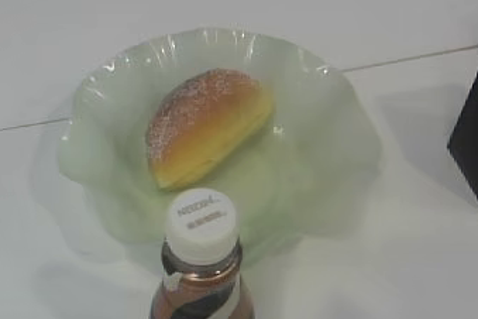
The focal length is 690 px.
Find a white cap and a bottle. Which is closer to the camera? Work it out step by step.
White cap: pixel (203, 230), depth ≈ 29.4 cm
Bottle: pixel (203, 312), depth ≈ 33.0 cm
Depths: 29.4 < 33.0
Closer: white cap
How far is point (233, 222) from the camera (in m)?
0.298
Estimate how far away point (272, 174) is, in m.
0.525
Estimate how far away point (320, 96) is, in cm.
51.5
